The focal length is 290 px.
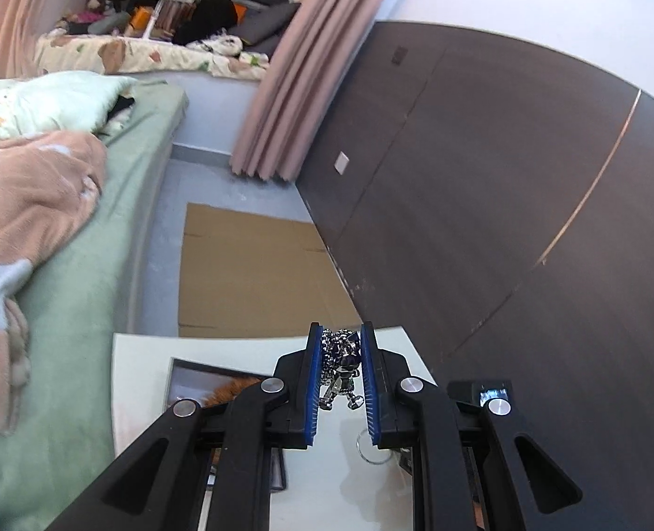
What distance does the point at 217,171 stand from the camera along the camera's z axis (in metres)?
1.574

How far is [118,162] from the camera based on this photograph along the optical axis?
0.491 metres

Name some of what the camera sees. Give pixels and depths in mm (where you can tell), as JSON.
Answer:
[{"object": "silver chain necklace", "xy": [342, 366]}, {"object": "white table", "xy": [320, 497], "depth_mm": 228}]

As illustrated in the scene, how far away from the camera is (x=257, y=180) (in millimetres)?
1683

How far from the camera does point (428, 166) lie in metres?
0.907

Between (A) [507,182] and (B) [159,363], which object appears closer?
(B) [159,363]

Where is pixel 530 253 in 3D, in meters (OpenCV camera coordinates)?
(0.510, -0.027, 0.594)

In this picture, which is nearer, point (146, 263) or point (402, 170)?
point (146, 263)

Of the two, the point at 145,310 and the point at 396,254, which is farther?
the point at 396,254

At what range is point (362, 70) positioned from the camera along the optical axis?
1293mm

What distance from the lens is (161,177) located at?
0.966 metres

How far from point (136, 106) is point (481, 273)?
1.247 m

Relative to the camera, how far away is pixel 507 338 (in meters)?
0.623

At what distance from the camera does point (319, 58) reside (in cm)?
120.3

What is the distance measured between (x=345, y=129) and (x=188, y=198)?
0.863 m

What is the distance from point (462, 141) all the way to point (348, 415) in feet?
2.792

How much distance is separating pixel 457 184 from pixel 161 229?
1109mm

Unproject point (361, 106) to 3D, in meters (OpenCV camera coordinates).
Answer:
(0.167, -0.793, 1.274)
